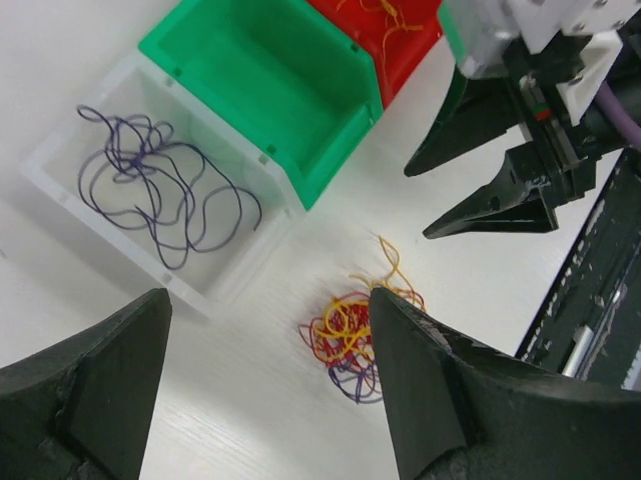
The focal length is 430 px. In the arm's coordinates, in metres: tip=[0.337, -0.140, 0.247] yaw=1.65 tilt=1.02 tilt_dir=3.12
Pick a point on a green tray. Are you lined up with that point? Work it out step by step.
Green tray: at (268, 64)
Where the gripper would land if lowered vertically: (232, 295)
Error right in the picture: about 0.036 m
Error up in the picture: about 0.219 m
Picture right, in the arm's axes = (cos(yaw), sin(yaw)) = (cos(1.65), sin(1.65)) = (-0.079, 0.997)
Picture up, in the arm's axes = (-sin(yaw), cos(yaw)) = (-0.997, -0.079)
Move = error right * picture right + error up * picture up = 0.036 * (-0.079, 0.997) + 0.219 * (-0.997, -0.079) = (-0.221, 0.019) m
Target = tip + move = (0.337, -0.140) + (-0.221, 0.019) = (0.116, -0.121) m
Length of the move = sqrt((-0.221)^2 + 0.019^2) = 0.222 m
Lined up (within 0.02 m)? 0.222 >= 0.02, so no
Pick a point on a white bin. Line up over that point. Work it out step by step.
White bin: at (138, 90)
Where the gripper would land if lowered vertically: (232, 295)
Error right in the picture: about -0.073 m
Error up in the picture: about 0.155 m
Picture right, in the arm's axes = (cos(yaw), sin(yaw)) = (cos(1.65), sin(1.65)) = (-0.079, 0.997)
Picture up, in the arm's axes = (-sin(yaw), cos(yaw)) = (-0.997, -0.079)
Move = error right * picture right + error up * picture up = -0.073 * (-0.079, 0.997) + 0.155 * (-0.997, -0.079) = (-0.149, -0.085) m
Target = tip + move = (0.337, -0.140) + (-0.149, -0.085) = (0.188, -0.225) m
Length of the move = sqrt((-0.149)^2 + (-0.085)^2) = 0.172 m
Already lined up (within 0.02 m)? 0.172 >= 0.02, so no
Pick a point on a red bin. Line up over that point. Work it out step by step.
Red bin: at (393, 27)
Where the gripper would land if lowered vertically: (232, 295)
Error right in the picture: about 0.159 m
Error up in the picture: about 0.261 m
Picture right, in the arm's axes = (cos(yaw), sin(yaw)) = (cos(1.65), sin(1.65)) = (-0.079, 0.997)
Picture up, in the arm's axes = (-sin(yaw), cos(yaw)) = (-0.997, -0.079)
Move = error right * picture right + error up * picture up = 0.159 * (-0.079, 0.997) + 0.261 * (-0.997, -0.079) = (-0.273, 0.138) m
Target = tip + move = (0.337, -0.140) + (-0.273, 0.138) = (0.064, -0.002) m
Length of the move = sqrt((-0.273)^2 + 0.138^2) = 0.306 m
Already lined up (within 0.02 m)? 0.306 >= 0.02, so no
